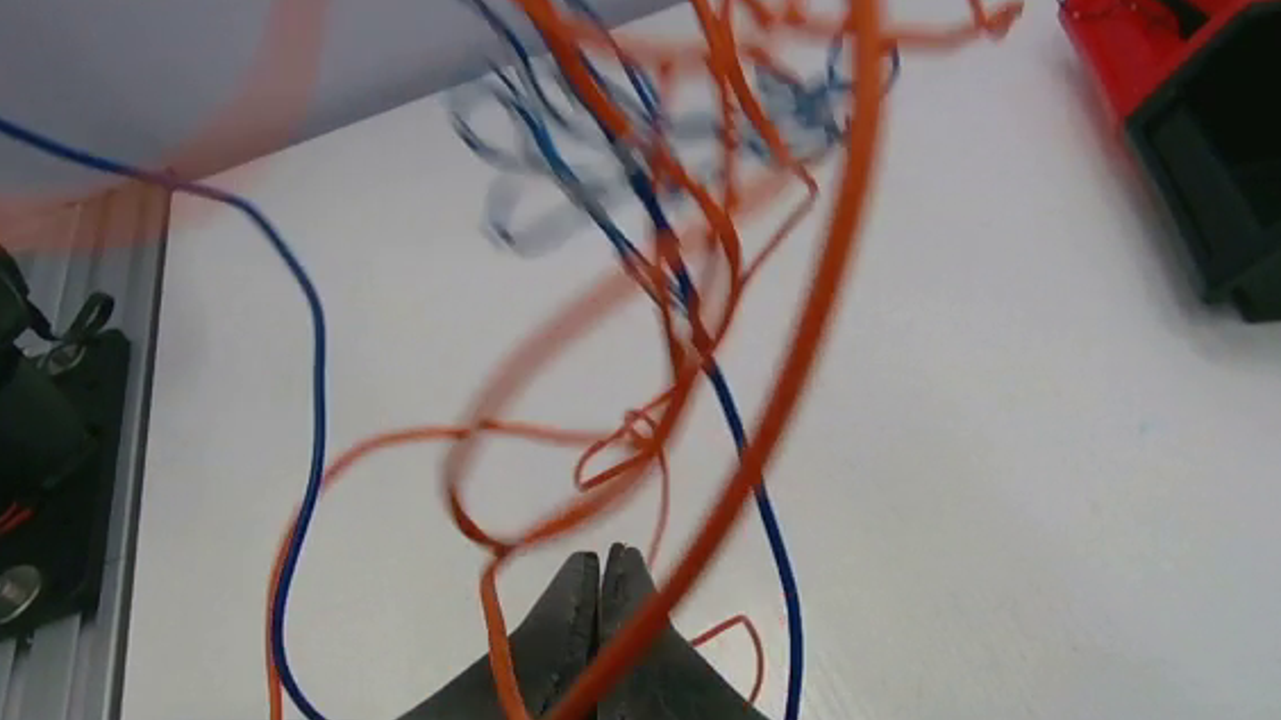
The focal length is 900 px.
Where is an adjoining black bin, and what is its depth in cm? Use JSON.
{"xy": [1248, 141], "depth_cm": 40.3}
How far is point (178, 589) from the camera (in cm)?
39.3
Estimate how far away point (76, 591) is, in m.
0.39
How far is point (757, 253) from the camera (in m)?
0.45
